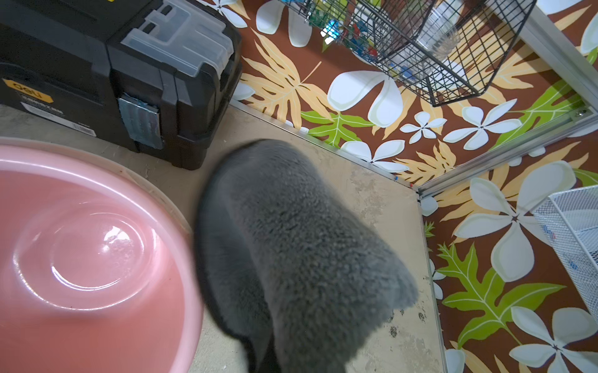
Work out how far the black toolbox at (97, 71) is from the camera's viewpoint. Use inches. I'd estimate 9.0in.
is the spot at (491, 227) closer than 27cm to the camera no
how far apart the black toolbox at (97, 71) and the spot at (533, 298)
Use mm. About 790mm, straight-line.
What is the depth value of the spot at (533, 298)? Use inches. It's 16.5in away.
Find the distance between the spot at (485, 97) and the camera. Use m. 0.442m, roughly.
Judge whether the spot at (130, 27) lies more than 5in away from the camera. yes
